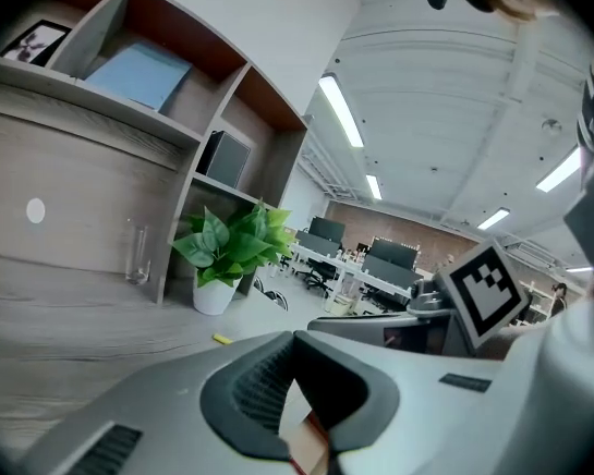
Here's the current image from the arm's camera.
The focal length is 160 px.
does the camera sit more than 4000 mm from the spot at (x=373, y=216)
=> Yes
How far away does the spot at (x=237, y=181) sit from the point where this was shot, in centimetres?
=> 38.2 cm or so.
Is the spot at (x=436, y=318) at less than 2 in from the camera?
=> No
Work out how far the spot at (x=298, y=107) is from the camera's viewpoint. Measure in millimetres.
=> 555 mm.
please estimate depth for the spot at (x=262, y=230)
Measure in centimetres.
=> Roughly 36.3 cm.
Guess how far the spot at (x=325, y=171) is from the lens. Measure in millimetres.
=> Estimated at 4262 mm.
